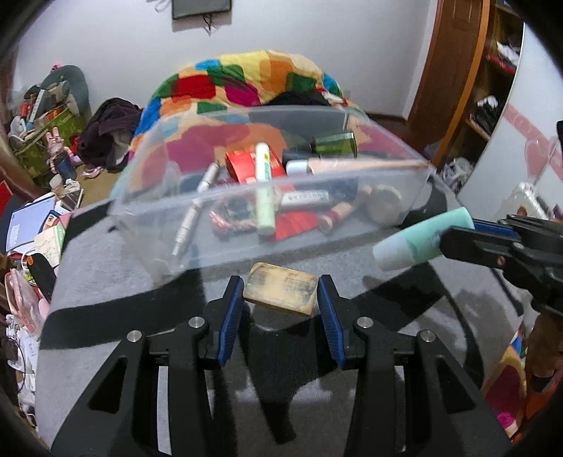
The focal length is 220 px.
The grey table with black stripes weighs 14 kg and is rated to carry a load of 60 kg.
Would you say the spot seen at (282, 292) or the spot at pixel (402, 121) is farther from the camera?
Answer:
The spot at pixel (402, 121).
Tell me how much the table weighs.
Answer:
The table weighs 14 kg.
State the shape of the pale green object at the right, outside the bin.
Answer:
a cylinder
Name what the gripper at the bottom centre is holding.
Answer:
a small cream-white object
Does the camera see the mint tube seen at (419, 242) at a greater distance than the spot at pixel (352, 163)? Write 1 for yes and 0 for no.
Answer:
0
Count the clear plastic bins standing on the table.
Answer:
There is one clear plastic bin on the table.
